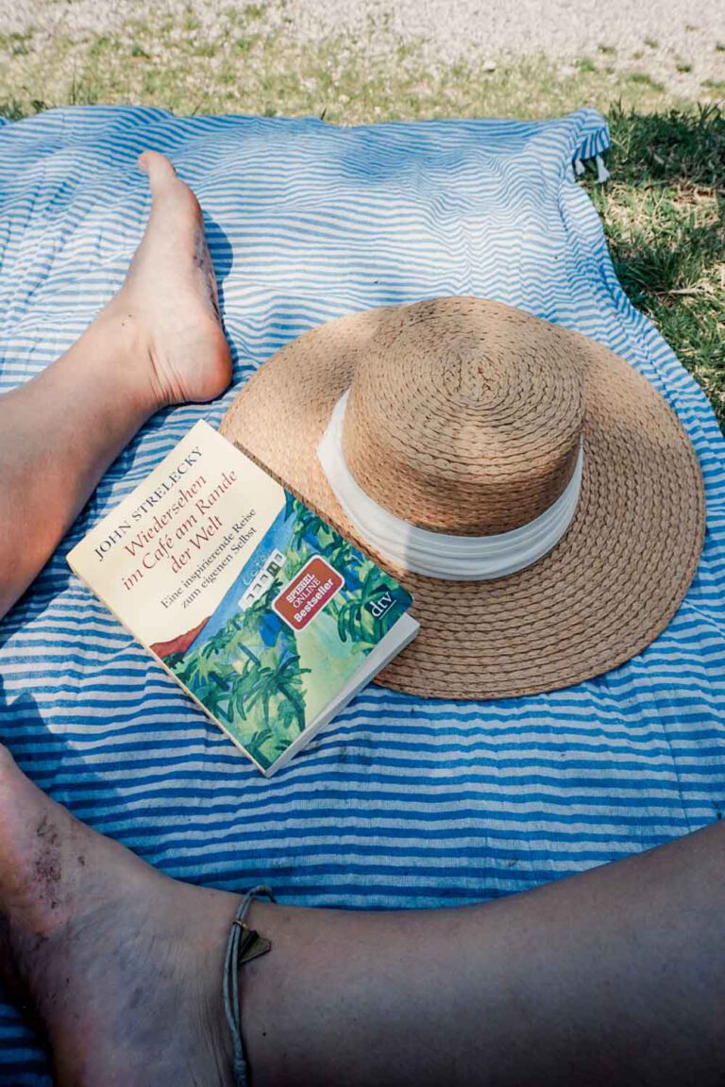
Operator: Please give distance of the hat brim at (544, 597) from the paperback book at (244, 594).
(A) 82.3 cm
(B) 20.7 cm
(C) 41.3 cm
Robot: (B) 20.7 cm
Operator: Please give distance of the spot at pixel (161, 755) from the hat crown at (464, 417).
(A) 29.6 cm
(B) 47.3 cm
Robot: (A) 29.6 cm
Operator: Please give distance of the spot at pixel (661, 609) from the spot at pixel (491, 424).
(A) 10.2 cm
(B) 19.5 cm
Robot: (B) 19.5 cm
Operator: Estimate the camera's range to the spot at pixel (491, 424).
(A) 59.7 cm
(B) 38.1 cm
Robot: (A) 59.7 cm
